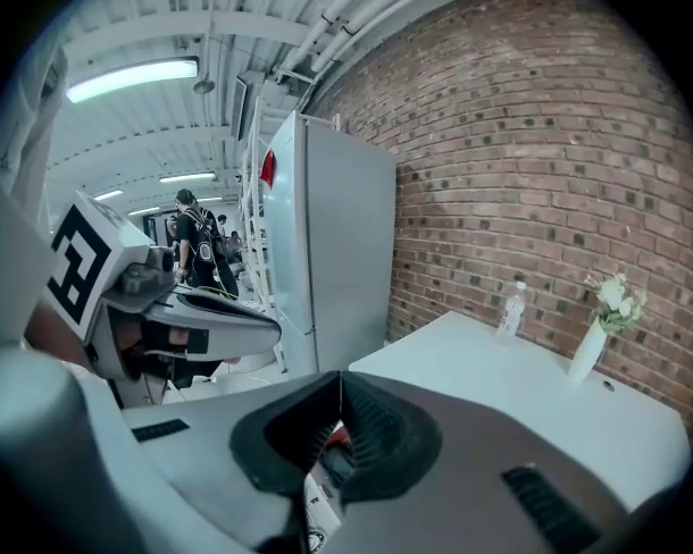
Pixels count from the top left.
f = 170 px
Please report the distance between the lens and pixel x=389, y=317.
Answer: 42.2 inches
Taking 28 inches as the threshold, is pixel x=243, y=168 beyond it from the camera? (Y/N)
Answer: Y
Calculate the distance from pixel x=322, y=334 to pixel x=270, y=189.
Answer: 27.3 inches
Which is nearer to the camera, would you say: pixel x=200, y=352 or pixel x=486, y=251?
Answer: pixel x=200, y=352
I want the depth gap: how far behind pixel x=270, y=189 is pixel x=217, y=269?
Answer: 25.1 inches
Tell me how far into the scene pixel x=322, y=334 sits, measured from the camera.
Answer: 28.3 inches
